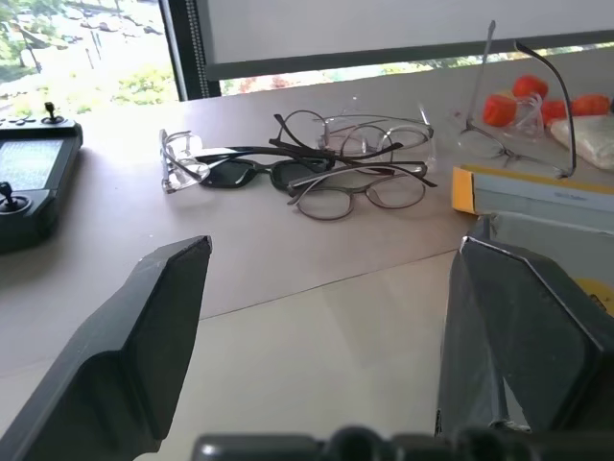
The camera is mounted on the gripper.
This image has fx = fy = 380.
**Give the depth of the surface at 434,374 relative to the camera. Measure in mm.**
Around 214 millimeters

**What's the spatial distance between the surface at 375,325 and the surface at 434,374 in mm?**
Around 45 millimeters

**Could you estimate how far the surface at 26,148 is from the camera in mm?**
Around 386 millimeters

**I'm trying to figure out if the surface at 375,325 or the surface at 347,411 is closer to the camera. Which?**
The surface at 347,411

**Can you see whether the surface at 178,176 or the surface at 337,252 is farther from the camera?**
The surface at 178,176

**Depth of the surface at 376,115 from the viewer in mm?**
Around 466 millimeters

